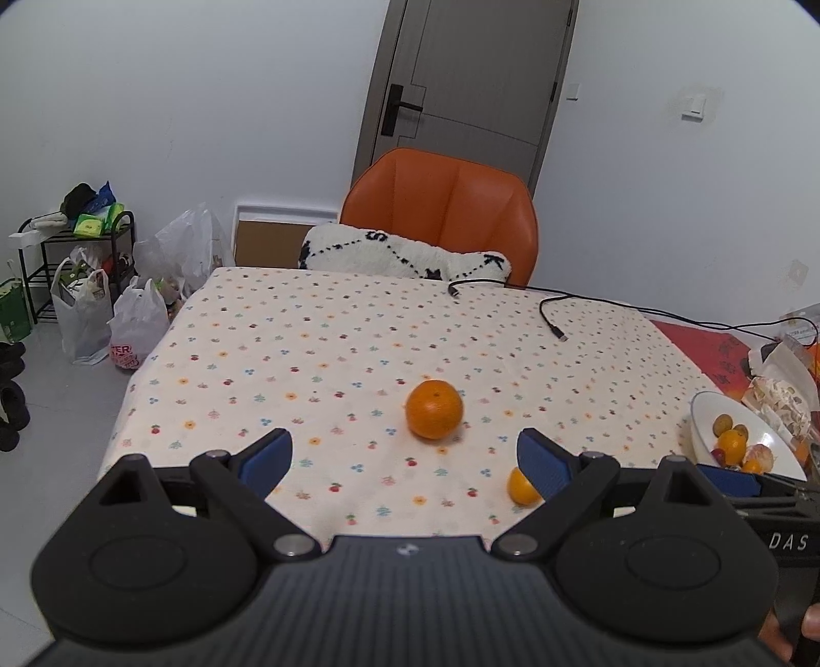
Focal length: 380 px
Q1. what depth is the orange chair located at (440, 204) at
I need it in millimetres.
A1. 924

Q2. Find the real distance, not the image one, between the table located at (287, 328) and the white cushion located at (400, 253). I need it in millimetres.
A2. 525

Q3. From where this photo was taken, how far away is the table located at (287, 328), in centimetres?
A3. 35.9

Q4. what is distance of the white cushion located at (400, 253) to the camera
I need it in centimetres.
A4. 84.1

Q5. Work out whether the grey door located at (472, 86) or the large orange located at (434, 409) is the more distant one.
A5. grey door

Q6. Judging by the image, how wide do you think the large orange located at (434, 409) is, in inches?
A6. 1.6

